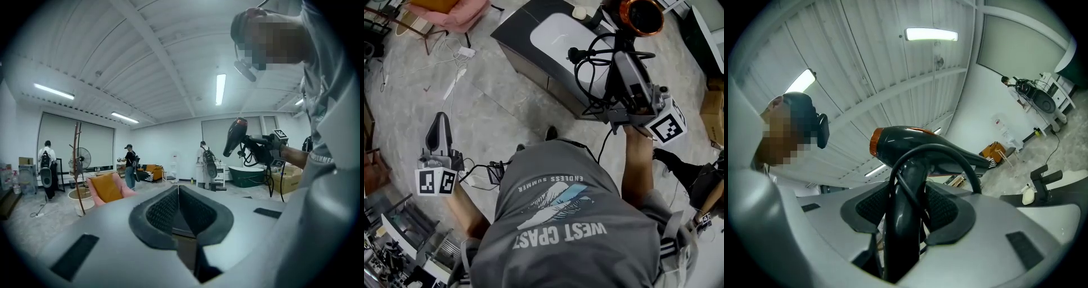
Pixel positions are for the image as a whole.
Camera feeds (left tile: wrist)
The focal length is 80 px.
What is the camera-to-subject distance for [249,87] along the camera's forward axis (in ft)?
5.58

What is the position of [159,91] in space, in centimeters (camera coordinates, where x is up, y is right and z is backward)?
(145.3, -50.9, -208.6)

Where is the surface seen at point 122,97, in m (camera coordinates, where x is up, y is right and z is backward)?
(1.400, -1.661, -2.054)

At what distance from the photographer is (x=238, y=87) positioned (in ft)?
5.92

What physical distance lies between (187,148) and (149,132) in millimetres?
2181

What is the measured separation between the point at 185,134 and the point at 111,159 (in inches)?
155.27

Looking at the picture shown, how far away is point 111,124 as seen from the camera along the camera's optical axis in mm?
3580

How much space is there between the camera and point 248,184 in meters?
2.15

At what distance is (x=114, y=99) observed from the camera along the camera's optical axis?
6.651 feet

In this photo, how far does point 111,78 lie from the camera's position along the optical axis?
1332 millimetres

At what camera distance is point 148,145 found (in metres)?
4.26

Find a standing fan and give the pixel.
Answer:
(82, 157)

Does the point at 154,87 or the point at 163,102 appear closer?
the point at 154,87

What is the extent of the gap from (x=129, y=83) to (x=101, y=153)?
3.46 m

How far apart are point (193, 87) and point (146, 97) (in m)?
1.40

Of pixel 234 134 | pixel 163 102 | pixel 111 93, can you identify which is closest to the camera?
pixel 234 134

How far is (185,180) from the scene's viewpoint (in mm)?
3446
